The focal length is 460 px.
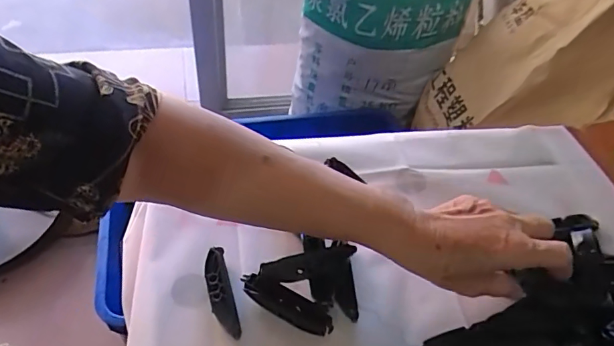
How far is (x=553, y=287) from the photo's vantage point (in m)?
0.39

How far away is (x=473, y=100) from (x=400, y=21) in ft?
0.64

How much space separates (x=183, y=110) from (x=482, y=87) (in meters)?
0.65

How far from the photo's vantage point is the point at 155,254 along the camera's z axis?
1.305 ft

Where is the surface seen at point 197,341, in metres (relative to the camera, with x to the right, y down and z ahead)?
(-0.086, 0.132, 0.358)

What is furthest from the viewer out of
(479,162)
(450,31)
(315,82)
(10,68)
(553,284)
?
(315,82)

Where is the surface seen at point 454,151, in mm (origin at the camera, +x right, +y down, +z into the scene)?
(163, -23, 519)

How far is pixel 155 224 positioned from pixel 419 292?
240 millimetres

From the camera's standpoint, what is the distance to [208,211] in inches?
13.93

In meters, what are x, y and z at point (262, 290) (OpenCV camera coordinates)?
(-0.036, 0.095, 0.372)

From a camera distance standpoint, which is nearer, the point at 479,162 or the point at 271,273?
the point at 271,273

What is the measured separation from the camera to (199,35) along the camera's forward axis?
117.6 centimetres

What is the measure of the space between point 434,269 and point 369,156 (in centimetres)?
17.8

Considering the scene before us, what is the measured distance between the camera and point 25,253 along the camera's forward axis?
1.05 metres

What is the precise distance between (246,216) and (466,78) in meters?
0.63

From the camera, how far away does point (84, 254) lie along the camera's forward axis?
1.05 meters

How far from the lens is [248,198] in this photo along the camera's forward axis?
342mm

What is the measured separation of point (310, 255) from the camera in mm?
381

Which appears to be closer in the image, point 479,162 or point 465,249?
point 465,249

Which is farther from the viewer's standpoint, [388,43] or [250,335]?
[388,43]

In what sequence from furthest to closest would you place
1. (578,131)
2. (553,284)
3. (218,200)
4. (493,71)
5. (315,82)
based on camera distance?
(315,82) > (493,71) > (578,131) > (553,284) > (218,200)

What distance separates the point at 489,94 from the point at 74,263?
0.95 meters

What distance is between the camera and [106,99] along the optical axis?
28.3cm
